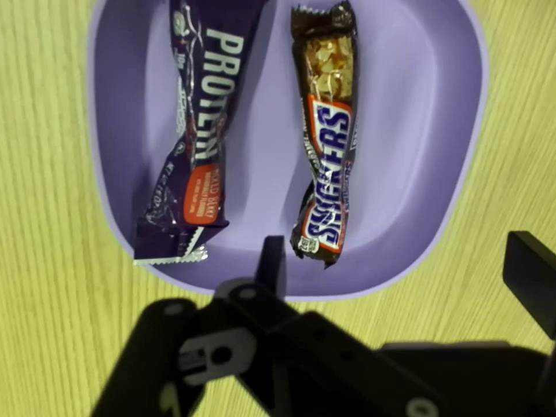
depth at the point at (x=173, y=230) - 22.8 cm
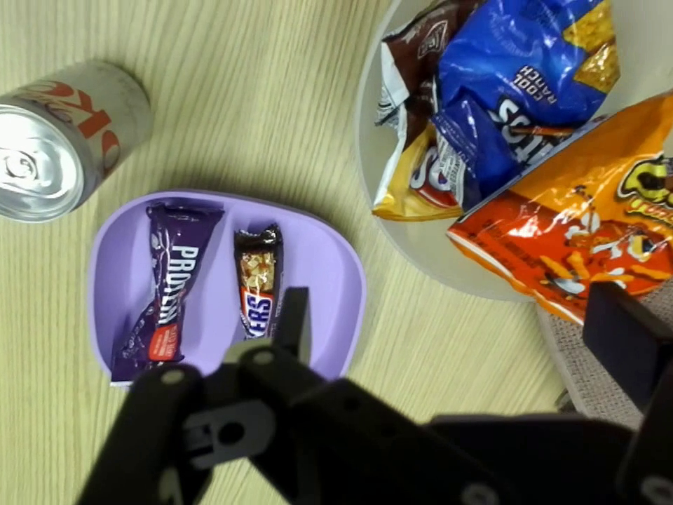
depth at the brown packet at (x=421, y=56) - 23.6 cm
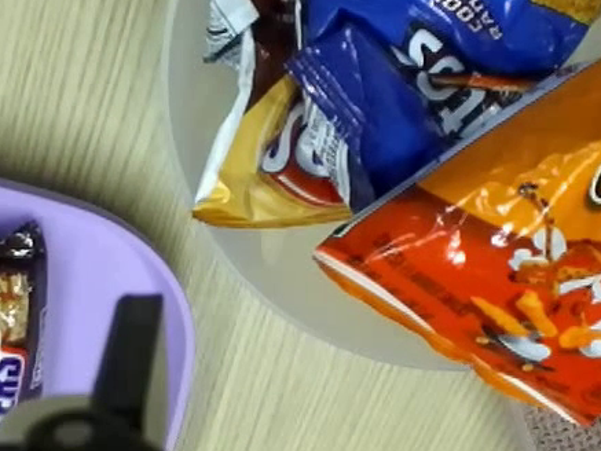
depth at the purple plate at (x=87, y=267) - 39.8 cm
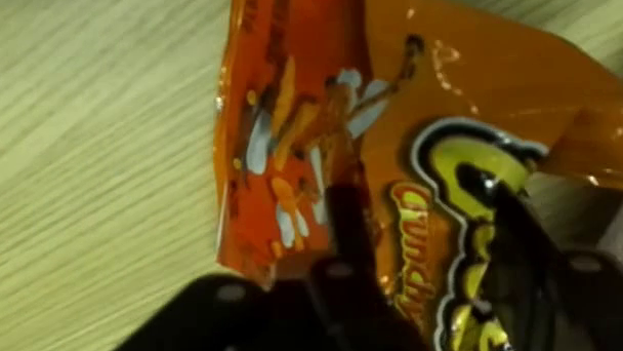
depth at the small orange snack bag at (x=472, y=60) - 15.5 cm
